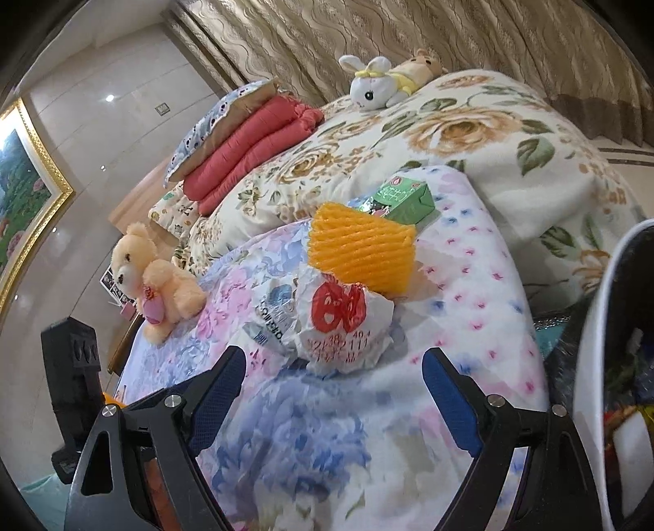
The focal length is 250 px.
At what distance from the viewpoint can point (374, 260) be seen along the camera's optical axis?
0.16m

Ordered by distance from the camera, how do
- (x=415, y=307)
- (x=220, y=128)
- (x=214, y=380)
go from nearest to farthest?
(x=214, y=380) < (x=415, y=307) < (x=220, y=128)

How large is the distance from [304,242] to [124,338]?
91.1cm

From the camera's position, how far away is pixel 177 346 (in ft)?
1.20

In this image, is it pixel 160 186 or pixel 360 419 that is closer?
pixel 360 419

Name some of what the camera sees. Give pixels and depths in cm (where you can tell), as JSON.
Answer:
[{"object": "peach teddy bear", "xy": [155, 281], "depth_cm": 36.0}, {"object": "green carton", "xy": [404, 198], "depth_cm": 21.8}, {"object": "white-rimmed bin", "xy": [601, 367]}, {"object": "white plush rabbit", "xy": [379, 83], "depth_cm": 51.0}, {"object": "orange foam net", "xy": [360, 249]}]

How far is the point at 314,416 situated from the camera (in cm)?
16.0

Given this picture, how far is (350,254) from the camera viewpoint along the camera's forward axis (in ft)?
0.54

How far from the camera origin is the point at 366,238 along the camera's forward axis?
0.543 feet

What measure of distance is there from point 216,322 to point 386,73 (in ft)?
2.45

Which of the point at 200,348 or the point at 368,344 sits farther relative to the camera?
the point at 200,348

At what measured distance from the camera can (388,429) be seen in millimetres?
129

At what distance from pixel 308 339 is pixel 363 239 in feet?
0.24

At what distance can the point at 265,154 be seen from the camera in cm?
74.8

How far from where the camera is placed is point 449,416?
0.260 feet

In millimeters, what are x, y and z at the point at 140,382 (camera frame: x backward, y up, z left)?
(-377, -213, 398)

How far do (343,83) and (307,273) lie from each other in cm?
151.6

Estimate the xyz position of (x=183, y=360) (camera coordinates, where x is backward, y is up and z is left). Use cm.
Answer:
(-31.8, -12.2, 22.6)
